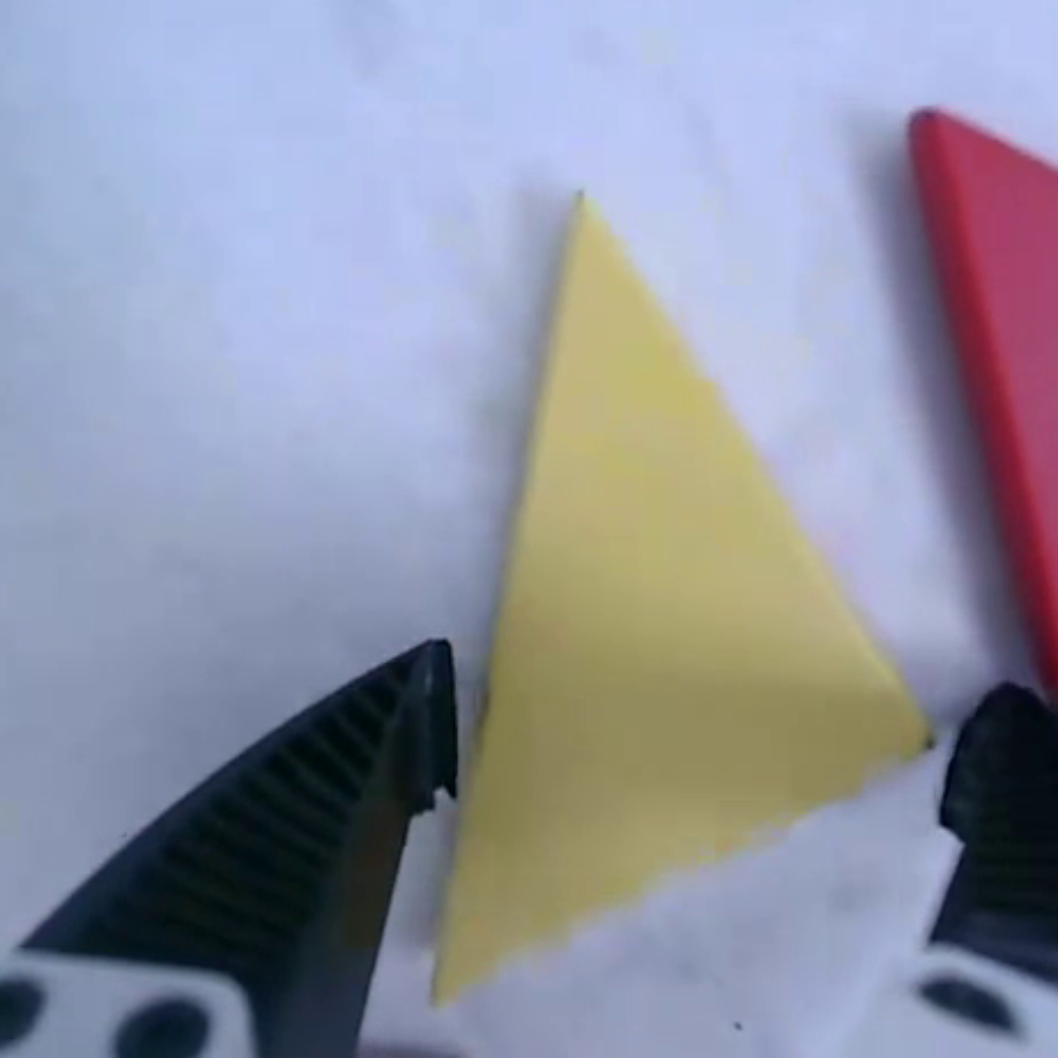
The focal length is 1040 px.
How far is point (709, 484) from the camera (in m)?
0.116
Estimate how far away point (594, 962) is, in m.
0.145
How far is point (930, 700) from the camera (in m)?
0.124
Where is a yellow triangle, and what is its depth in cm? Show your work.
Pixel: (691, 691)
Opposite edges: (504, 600), (893, 670)
Size in pixels = √((893 − 504)² + (670 − 600)²) = 395 px
True size ≈ 4.6 cm
Depth = focal length × true size ÷ size in pixels = 1040 × 4.6 ÷ 395 = 12.1 cm
